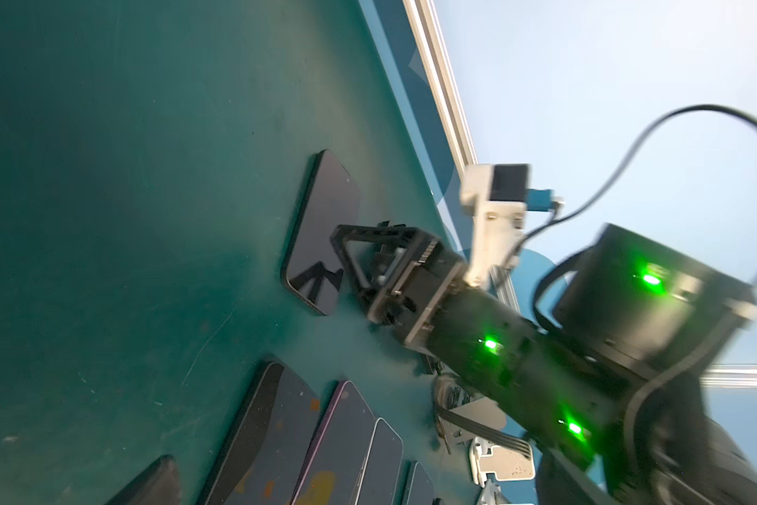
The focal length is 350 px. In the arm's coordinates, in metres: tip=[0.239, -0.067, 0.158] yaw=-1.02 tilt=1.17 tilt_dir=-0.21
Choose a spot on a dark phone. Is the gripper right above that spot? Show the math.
Dark phone: at (310, 271)
Spot straight below the gripper: (98, 410)
Gap right in the image: about 0.144 m
Gap up in the image: about 0.087 m
Image right, in the arm's axes = (cos(yaw), sin(yaw)) = (cos(-1.02), sin(-1.02)) = (0.523, -0.852)
Image up, in the arm's axes = (-sin(yaw), cos(yaw)) = (0.852, 0.523)
Move = gap right * image right + gap up * image up = 0.144 * (0.523, -0.852) + 0.087 * (0.852, 0.523) = (0.149, -0.077) m
New position = tip + move = (0.239, -0.067) + (0.149, -0.077) = (0.388, -0.144) m
Length of the move = sqrt(0.149^2 + (-0.077)^2) = 0.168 m
Lined up (within 0.02 m)? 0.168 >= 0.02, so no
